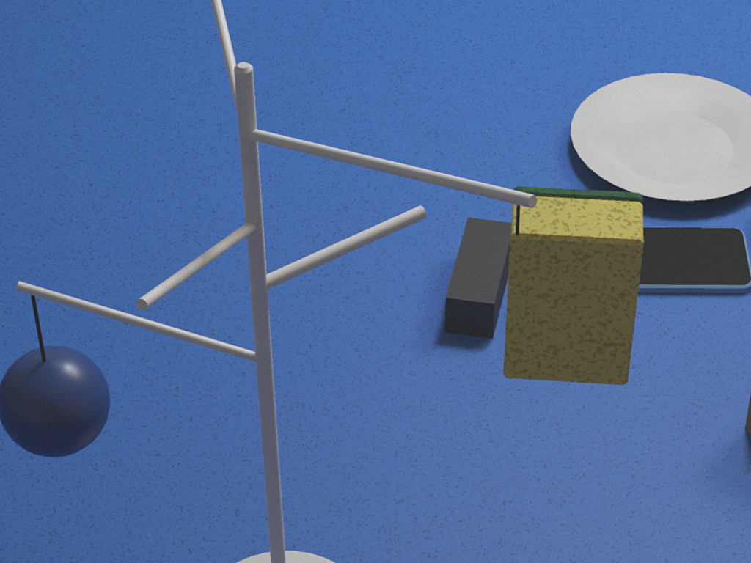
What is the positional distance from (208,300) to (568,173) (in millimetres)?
332

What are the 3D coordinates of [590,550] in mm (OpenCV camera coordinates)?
(147, 185, 1336)

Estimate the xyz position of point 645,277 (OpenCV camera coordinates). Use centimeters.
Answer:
(21.2, -0.3, 153.3)

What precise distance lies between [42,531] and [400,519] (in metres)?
0.249

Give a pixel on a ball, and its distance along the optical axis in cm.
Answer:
(53, 402), 113.4 cm

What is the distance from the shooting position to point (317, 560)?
131.4 cm

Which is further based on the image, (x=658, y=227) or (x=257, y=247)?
(x=658, y=227)

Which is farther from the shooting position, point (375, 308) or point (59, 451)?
point (375, 308)

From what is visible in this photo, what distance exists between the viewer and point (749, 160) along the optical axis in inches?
64.48

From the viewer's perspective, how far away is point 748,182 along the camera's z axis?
1.605 meters

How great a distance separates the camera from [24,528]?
1.357m

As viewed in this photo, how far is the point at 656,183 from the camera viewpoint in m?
1.622

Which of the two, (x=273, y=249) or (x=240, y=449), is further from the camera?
(x=273, y=249)

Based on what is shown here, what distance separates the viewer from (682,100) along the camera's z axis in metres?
1.704

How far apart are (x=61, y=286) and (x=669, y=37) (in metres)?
0.617

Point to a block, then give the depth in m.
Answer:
(478, 278), 1.492 m

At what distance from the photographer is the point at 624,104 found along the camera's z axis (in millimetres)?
1698

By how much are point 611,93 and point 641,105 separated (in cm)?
2.8

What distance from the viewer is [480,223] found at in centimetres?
154.1
